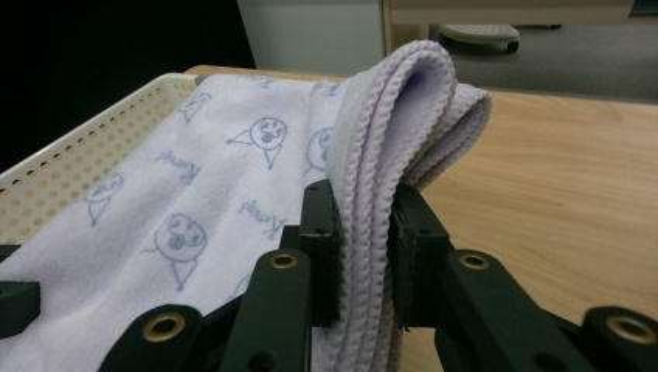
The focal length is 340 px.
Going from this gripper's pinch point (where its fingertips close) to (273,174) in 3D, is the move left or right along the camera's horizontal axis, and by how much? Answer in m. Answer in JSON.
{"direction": "left", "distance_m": 0.030}

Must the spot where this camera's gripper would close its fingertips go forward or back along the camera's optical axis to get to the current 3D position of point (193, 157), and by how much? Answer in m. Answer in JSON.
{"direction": "forward", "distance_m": 0.036}

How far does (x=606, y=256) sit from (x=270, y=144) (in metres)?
0.268

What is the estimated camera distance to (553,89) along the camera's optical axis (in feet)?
4.524

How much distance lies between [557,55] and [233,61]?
148.4 centimetres

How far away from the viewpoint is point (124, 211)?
130 millimetres

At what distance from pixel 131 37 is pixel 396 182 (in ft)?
4.408

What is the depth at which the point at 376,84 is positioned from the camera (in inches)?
3.47

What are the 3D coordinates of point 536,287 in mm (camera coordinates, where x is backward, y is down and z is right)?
(-245, 75, 152)

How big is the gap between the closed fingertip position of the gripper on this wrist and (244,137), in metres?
0.069

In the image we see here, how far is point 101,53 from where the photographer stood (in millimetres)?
1072

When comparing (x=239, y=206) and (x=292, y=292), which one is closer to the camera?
(x=292, y=292)

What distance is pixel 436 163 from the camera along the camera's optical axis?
114 mm

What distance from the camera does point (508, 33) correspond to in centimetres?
160.9

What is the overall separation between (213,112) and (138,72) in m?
1.258

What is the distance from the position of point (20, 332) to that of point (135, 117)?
387 millimetres

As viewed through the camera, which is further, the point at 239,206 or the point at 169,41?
the point at 169,41

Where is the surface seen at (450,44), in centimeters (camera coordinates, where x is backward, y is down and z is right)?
(-183.0, -77.2, 66.7)

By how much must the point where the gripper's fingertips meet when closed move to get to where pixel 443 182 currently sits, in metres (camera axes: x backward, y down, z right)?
(-0.224, -0.010, 0.106)

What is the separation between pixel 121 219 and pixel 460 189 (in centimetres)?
28.7

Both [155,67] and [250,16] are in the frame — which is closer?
[155,67]

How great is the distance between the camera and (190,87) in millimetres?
445

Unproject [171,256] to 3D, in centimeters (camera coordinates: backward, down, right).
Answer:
(-11.4, 2.4, -5.3)

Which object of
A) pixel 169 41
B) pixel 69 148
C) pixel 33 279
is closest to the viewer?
pixel 33 279

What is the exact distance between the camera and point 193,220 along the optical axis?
0.123 metres

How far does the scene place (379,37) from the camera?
4.691 ft

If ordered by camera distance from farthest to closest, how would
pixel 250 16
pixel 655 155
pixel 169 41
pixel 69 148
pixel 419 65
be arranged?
pixel 250 16
pixel 169 41
pixel 69 148
pixel 655 155
pixel 419 65
